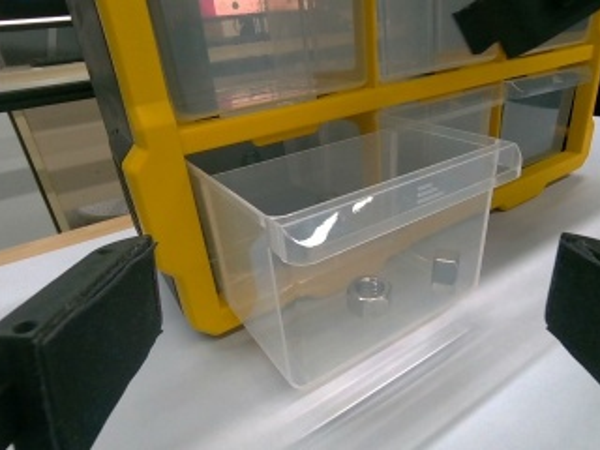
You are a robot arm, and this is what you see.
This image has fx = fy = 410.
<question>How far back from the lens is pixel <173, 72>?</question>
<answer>7.1 inches</answer>
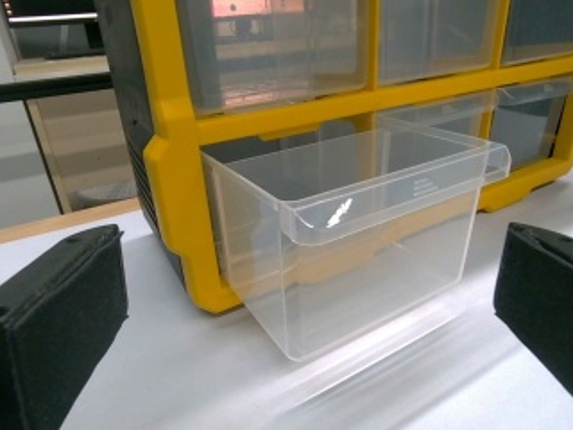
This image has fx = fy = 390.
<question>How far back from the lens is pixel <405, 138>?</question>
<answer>9.2 inches</answer>
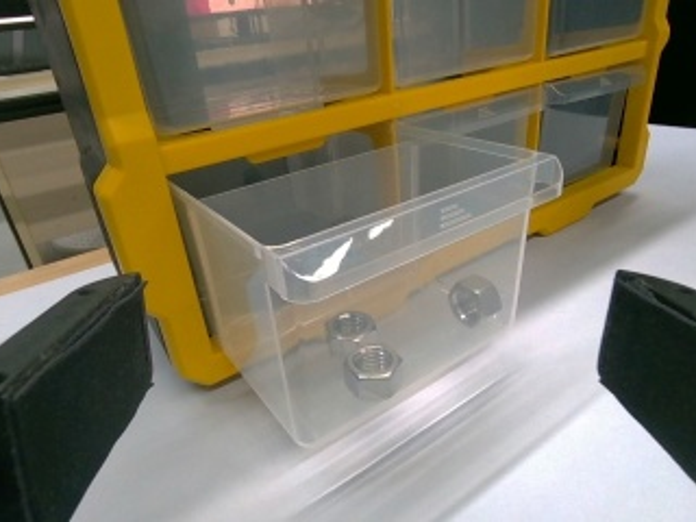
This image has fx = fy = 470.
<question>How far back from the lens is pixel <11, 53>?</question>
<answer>52.3 inches</answer>
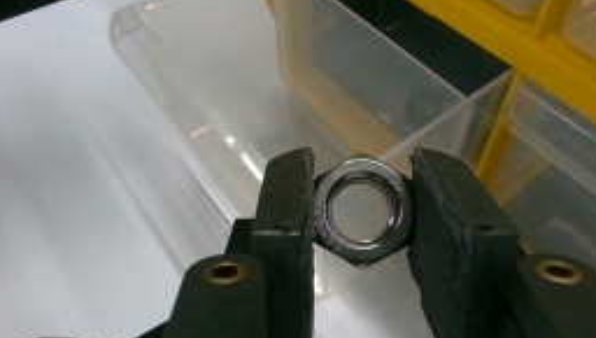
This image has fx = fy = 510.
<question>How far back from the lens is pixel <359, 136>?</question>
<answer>9.8 inches</answer>
